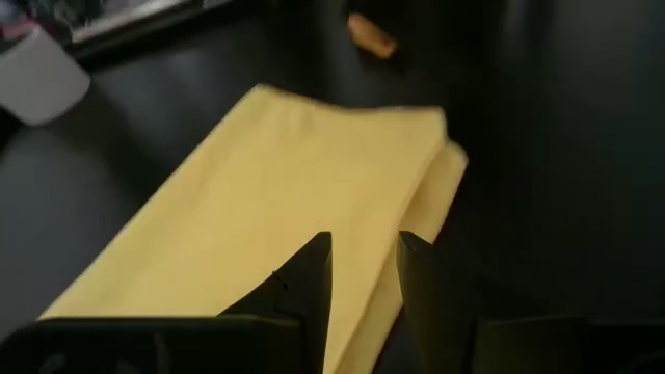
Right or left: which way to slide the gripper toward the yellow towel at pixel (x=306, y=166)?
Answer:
left
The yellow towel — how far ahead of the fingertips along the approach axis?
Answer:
13.6 centimetres
